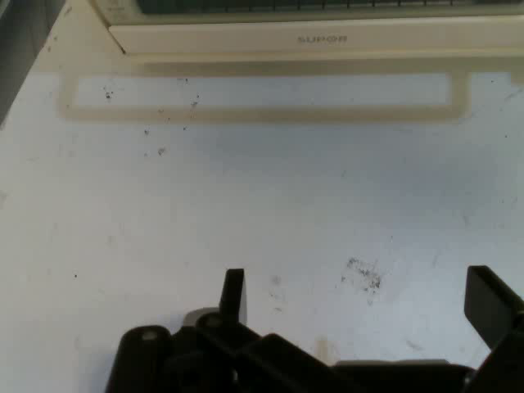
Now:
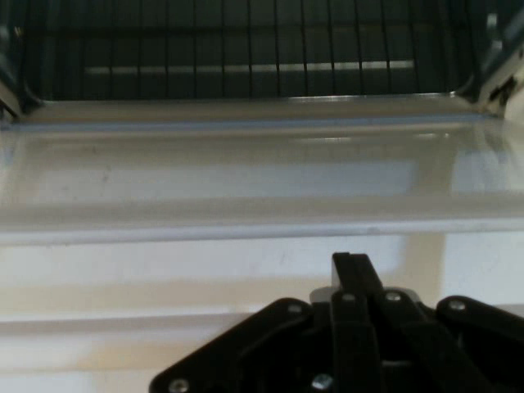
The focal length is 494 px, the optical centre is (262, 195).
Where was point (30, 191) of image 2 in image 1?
[133, 91]
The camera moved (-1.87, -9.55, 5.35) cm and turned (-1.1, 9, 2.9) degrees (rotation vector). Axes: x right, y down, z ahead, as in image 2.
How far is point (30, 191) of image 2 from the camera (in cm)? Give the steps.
In image 1: (133, 91)
Lens distortion: small
Without the rotation = (133, 91) rotated by (1.1, -9, -2.9) degrees = (39, 84)
Shift in y = 84 - 191 = -107 px
Pixels from centre = 84 - 195 = -111 px
Depth = (focal length * move down - pixels from centre * move ahead) / shift = (494 * (-9.55) - (-111) * 5.35) / (-107) = (-4717.7 - (-593.85)) / (-107) = -4123.85 / (-107) = 38.5 cm
